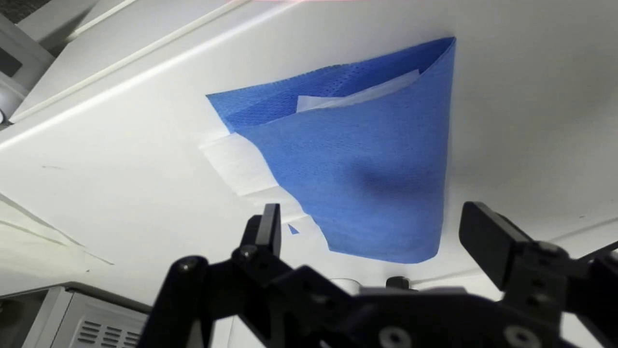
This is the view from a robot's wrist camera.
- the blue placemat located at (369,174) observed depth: 0.32 m
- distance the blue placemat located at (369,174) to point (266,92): 0.13 m
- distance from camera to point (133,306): 0.76 m
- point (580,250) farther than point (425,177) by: 0.18 m
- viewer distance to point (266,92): 0.27 m
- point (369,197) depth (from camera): 0.34 m
